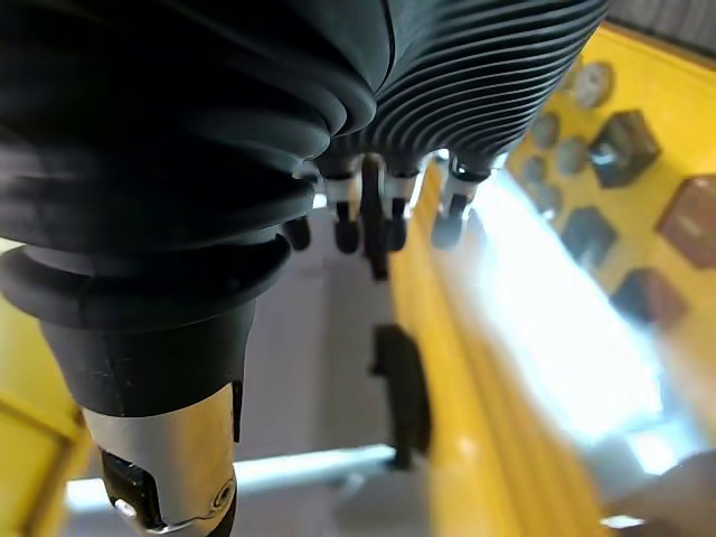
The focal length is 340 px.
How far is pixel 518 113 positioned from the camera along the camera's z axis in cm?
8.9

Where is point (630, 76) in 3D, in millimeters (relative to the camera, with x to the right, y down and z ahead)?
(488, -374, 595)

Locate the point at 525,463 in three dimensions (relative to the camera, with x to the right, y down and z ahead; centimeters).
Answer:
(9.9, 10.1, 19.9)

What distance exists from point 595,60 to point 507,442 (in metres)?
0.791

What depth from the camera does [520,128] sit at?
9.5 centimetres

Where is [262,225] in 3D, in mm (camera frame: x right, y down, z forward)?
(-17, -11, 62)

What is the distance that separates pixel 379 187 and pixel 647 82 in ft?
2.340

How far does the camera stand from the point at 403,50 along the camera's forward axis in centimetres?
6.9

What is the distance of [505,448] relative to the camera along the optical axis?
0.206 metres

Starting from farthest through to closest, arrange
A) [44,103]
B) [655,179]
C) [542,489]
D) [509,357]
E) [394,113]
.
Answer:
[655,179], [509,357], [542,489], [394,113], [44,103]

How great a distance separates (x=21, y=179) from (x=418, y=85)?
3.08 inches

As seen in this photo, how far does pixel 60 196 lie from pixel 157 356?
0.033 metres

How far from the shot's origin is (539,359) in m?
0.243

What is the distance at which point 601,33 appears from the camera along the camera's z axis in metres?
0.627

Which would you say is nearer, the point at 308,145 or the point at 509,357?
the point at 308,145

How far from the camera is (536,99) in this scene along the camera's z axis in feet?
0.277

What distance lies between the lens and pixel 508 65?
7.5 centimetres

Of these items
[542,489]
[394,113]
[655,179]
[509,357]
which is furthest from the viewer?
[655,179]

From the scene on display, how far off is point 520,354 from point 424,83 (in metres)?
0.217

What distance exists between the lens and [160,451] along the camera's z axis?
7.9 cm

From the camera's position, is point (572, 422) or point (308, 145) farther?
point (572, 422)

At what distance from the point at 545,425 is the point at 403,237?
153 mm

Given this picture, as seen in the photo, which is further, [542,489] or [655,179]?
[655,179]
